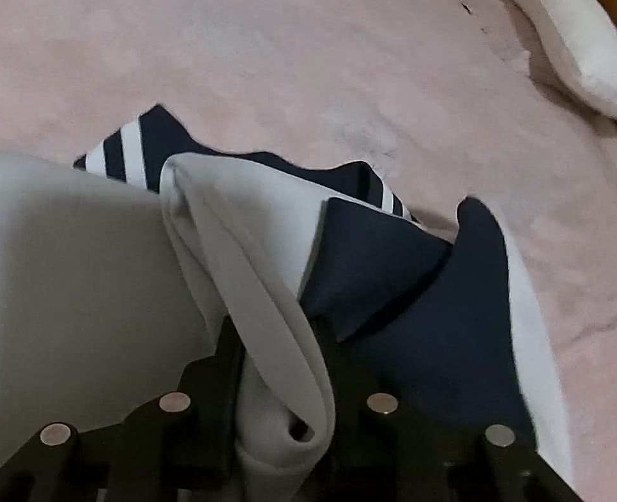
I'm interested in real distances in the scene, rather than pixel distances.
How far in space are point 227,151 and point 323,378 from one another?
14.0cm

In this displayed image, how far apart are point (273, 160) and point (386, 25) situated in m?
0.303

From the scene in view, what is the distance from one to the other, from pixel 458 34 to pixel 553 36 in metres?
0.241

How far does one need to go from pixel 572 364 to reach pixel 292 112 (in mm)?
291

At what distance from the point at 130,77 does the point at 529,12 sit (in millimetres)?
843

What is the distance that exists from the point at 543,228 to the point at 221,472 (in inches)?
14.88

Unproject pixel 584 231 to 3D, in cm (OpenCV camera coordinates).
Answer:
(35.6, -1.8, 41.2)

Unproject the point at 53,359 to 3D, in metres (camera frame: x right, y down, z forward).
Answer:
(-0.080, 0.036, 0.103)

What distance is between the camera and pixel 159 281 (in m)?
0.126

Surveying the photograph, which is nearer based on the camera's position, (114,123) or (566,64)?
(114,123)

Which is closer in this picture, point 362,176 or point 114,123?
point 114,123

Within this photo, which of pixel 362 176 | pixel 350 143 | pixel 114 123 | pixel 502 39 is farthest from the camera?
pixel 502 39

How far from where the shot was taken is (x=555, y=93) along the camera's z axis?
0.708 metres

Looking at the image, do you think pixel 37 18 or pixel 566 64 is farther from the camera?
pixel 566 64

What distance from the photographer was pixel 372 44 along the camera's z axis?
0.343m

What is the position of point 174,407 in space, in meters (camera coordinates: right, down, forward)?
(-0.026, 0.032, 0.072)

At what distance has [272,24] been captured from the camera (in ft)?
0.905

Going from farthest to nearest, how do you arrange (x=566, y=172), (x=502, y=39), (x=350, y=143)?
(x=502, y=39)
(x=566, y=172)
(x=350, y=143)

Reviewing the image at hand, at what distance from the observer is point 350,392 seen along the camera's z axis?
82 mm

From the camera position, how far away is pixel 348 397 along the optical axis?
0.265ft

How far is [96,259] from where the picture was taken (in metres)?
0.121

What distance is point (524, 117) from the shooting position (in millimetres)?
490

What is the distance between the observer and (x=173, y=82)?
0.639 ft
